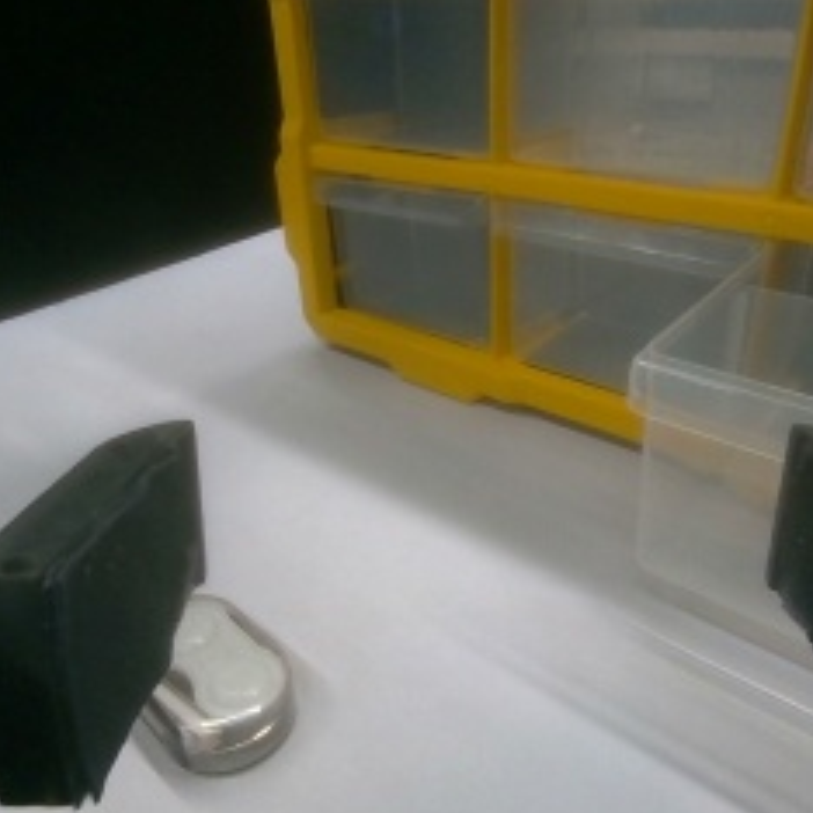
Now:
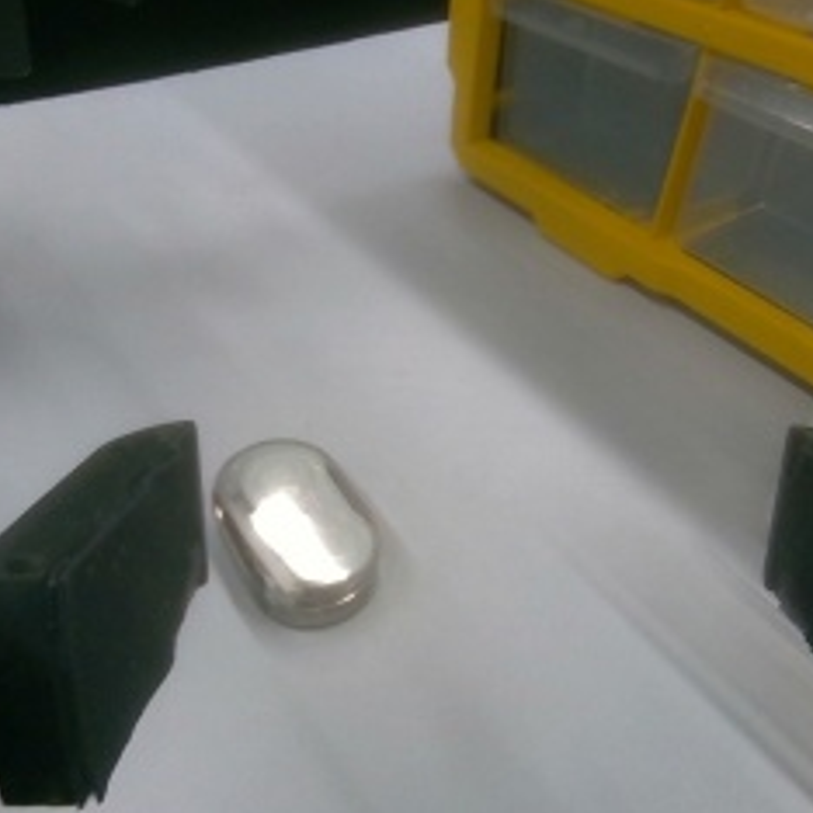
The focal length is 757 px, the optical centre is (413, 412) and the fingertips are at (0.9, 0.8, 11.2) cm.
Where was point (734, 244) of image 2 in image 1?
[568, 350]
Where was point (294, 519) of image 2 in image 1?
[202, 667]
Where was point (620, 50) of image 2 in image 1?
[428, 211]
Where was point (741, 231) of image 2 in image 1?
[571, 338]
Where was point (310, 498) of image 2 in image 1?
[215, 645]
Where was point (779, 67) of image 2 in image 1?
[552, 198]
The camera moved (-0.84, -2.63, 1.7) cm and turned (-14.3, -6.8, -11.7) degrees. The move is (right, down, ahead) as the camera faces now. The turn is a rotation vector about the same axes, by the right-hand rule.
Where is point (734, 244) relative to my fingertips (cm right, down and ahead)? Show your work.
In image 1: (568, 350)
Lens distortion: small
With the camera's turn undone = (568, 350) rotated by (14.3, 6.8, 11.7) degrees = (705, 193)
Shift in y = 193 - 244 = -51 px
Pixels from centre = 193 - 412 = -219 px
Depth = (focal length * move down - pixels from centre * move ahead) / shift = (757 * (-2.63) - (-219) * 1.7) / (-51) = (-1990.91 - (-372.3)) / (-51) = -1618.61 / (-51) = 31.7 cm
Right of the camera = (x - centre x) * depth / focal length = (734 - 413) * 31.7 / 757 = 13.4 cm
Down from the camera = (y - centre y) * depth / focal length = (244 - 412) * 31.7 / 757 = -7.0 cm
From the fingertips = (right, down, depth) - fingertips = (13.4, -7.0, 31.7) - (0.9, 0.8, 11.2) = (12.5, -7.8, 20.5) cm
Between the fingers? no
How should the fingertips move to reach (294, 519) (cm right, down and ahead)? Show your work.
In image 1: (202, 667)
Lens distortion: small
With the camera's turn undone = (202, 667) rotated by (14.3, 6.8, 11.7) degrees = (278, 431)
Shift in y = 431 - 519 = -88 px
Pixels from centre = 431 - 412 = 19 px
Depth = (focal length * move down - pixels from centre * move ahead) / shift = (757 * (-2.63) - 19 * 1.7) / (-88) = (-1990.91 - 32.3) / (-88) = -2023.21 / (-88) = 23.0 cm
Right of the camera = (x - centre x) * depth / focal length = (294 - 413) * 23.0 / 757 = -3.6 cm
Down from the camera = (y - centre y) * depth / focal length = (519 - 412) * 23.0 / 757 = 3.3 cm
From the fingertips = (right, down, depth) - fingertips = (-3.6, 3.3, 23.0) - (0.9, 0.8, 11.2) = (-4.5, 2.5, 11.8) cm
Between the fingers? no
